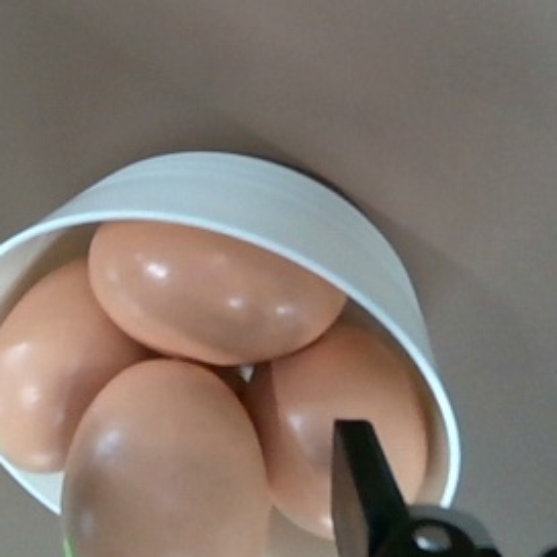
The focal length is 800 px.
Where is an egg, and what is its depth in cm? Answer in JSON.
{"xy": [164, 478], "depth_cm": 14.9}
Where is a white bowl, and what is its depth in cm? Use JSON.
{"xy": [246, 199], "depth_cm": 15.3}
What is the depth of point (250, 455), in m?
0.16
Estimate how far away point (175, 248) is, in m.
0.15
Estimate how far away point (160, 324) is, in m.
0.16
